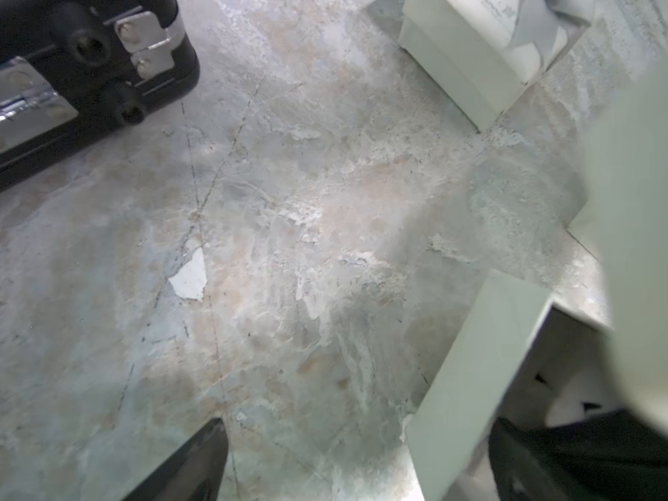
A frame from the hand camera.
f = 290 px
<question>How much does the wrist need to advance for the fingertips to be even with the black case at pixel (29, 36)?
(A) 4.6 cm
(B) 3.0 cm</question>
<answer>(A)</answer>
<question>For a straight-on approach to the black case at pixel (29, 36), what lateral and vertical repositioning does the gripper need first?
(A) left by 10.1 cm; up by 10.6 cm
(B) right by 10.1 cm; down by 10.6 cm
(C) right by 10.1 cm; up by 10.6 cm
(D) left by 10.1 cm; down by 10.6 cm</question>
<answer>(A)</answer>
